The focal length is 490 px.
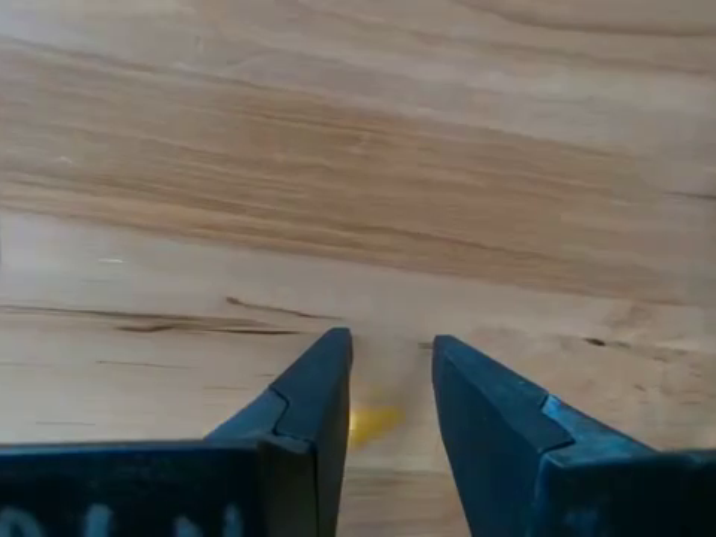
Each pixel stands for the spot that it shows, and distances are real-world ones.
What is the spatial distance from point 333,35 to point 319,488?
0.247 ft

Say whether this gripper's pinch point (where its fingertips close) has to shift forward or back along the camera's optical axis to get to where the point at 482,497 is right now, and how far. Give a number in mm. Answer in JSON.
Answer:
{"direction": "back", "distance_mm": 32}

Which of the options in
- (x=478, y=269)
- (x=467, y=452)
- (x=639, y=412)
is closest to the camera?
(x=467, y=452)

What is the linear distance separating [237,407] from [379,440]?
0.036 metres

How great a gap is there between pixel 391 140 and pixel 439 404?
53 millimetres

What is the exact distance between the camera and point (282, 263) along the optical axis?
3.96 inches

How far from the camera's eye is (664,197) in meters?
0.107

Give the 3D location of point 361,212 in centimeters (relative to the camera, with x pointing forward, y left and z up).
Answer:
(9.9, -0.1, 1.1)

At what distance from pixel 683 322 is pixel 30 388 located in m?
0.153

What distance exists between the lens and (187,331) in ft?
0.338

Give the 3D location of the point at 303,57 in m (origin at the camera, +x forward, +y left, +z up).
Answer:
(0.088, 0.010, 0.038)

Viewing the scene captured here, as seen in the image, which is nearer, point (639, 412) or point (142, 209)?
point (142, 209)

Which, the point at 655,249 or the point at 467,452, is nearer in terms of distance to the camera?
the point at 467,452

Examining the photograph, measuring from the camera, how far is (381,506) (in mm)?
127

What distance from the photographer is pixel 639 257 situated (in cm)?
11.1

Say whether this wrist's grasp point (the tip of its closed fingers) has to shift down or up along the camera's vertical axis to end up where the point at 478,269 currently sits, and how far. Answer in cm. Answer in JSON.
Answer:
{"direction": "up", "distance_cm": 1.9}

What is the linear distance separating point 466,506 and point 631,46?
0.093 meters

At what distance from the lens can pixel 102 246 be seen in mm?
94

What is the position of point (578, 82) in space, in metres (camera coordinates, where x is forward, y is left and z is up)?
(0.095, -0.044, 0.037)

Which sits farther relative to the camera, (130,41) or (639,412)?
(639,412)

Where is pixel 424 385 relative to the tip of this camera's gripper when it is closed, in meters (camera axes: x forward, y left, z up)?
(0.006, -0.006, -0.009)

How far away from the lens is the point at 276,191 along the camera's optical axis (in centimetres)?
9.5

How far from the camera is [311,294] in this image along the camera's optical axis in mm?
104

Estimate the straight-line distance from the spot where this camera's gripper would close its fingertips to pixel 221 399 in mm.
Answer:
42

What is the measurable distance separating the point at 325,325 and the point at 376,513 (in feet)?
0.189

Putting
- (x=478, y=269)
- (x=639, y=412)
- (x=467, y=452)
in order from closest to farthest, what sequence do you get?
(x=467, y=452) < (x=478, y=269) < (x=639, y=412)

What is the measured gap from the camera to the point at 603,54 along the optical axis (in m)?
0.094
